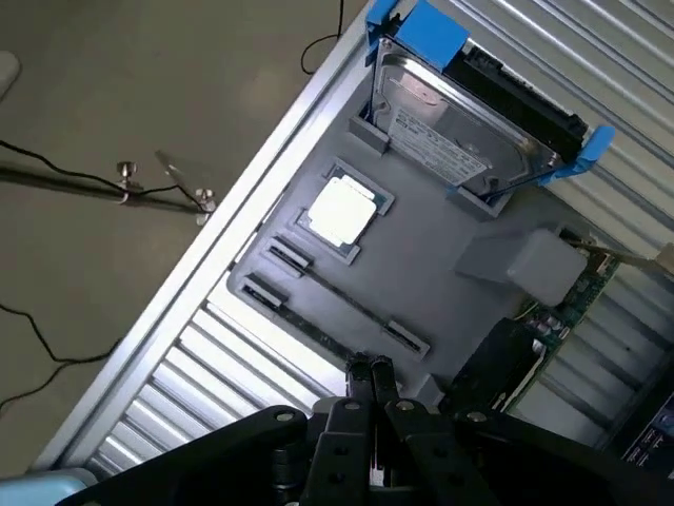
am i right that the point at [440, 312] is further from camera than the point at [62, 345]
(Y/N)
N
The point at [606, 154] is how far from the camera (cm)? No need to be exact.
around 33 cm
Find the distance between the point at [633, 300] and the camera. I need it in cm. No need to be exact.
around 33 cm
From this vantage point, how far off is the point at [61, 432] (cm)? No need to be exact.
around 34 cm
